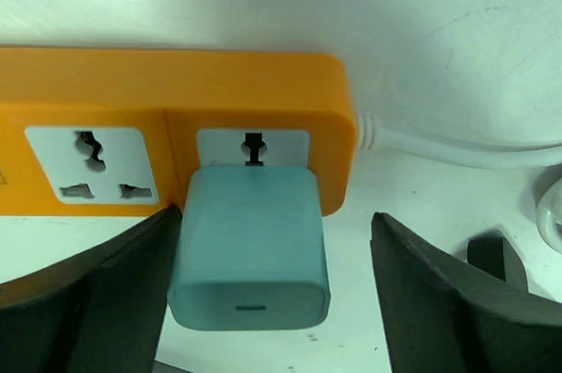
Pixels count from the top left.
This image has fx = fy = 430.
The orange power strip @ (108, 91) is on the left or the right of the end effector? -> left
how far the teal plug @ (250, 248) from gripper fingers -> 0.040 m
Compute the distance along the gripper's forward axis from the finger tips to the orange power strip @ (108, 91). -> 0.011 m
